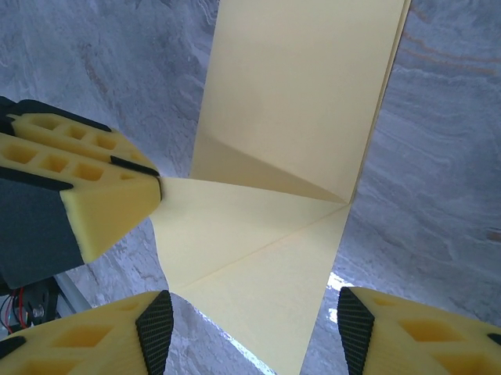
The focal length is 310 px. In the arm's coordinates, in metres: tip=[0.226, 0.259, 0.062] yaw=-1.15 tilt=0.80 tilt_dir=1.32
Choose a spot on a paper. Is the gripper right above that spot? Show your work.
Paper: at (247, 244)
Spot straight below the gripper: (325, 270)
Offset right in the image ~ -0.041 m
Offset up in the image ~ 0.009 m
Image right, in the arm's axes = (cos(yaw), sin(yaw)) = (cos(-1.15), sin(-1.15)) = (0.408, -0.913)
Image up, in the arm's axes = (-sin(yaw), cos(yaw)) = (0.913, 0.408)
Move = offset right * image right + offset up * image up = -0.041 * (0.408, -0.913) + 0.009 * (0.913, 0.408) = (-0.009, 0.041) m
Goal = tip + move = (0.226, 0.259) + (-0.009, 0.041) = (0.217, 0.300) m
Length of the move = sqrt((-0.009)**2 + 0.041**2) = 0.042 m
Lined up (within 0.02 m)? 0.042 >= 0.02, so no
